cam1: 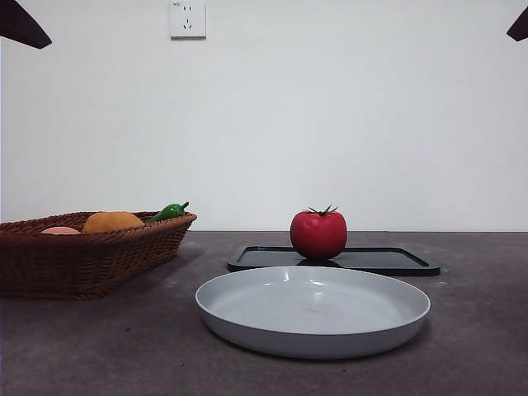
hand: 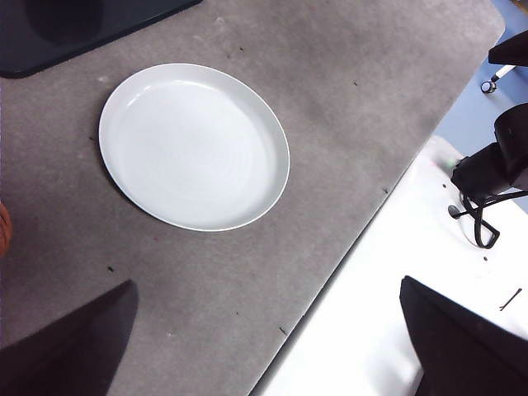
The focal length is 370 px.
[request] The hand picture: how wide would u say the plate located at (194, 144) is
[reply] Approx. 0.190 m
